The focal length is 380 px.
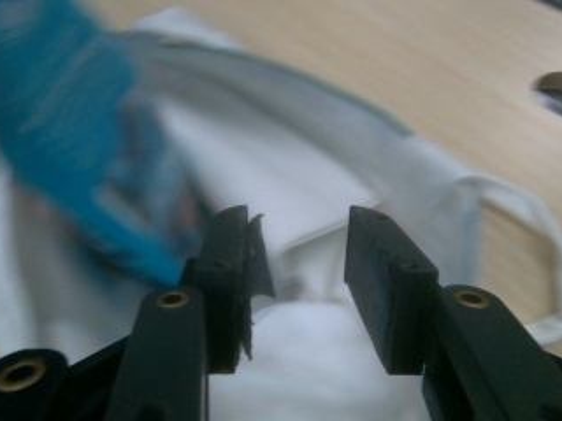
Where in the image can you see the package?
(57,113)

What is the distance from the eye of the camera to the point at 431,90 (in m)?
0.31

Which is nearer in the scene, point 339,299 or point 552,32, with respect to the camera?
point 339,299

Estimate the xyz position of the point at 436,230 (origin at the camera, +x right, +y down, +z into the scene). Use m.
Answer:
(0.100, 0.013, 0.252)

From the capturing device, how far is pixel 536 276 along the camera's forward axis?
0.24 m

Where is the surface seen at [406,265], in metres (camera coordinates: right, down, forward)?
(0.024, 0.011, 0.075)

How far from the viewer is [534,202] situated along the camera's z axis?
26.4cm

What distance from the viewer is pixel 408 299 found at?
0.244 feet

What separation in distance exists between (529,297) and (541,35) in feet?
0.77

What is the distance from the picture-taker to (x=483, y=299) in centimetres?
7.1

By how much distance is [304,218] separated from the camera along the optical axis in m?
0.24

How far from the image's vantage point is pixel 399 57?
328 millimetres

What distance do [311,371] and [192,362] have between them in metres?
0.17

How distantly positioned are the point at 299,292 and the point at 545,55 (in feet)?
0.94

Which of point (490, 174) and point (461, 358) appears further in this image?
point (490, 174)

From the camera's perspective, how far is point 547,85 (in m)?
0.31

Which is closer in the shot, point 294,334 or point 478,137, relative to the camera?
point 294,334

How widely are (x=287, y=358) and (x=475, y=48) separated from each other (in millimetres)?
297
